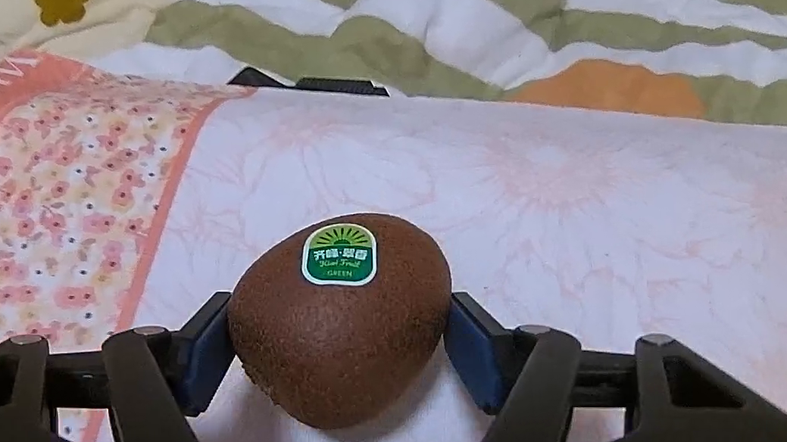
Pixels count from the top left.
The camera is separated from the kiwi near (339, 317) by 120 mm.
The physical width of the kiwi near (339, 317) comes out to 56 mm.
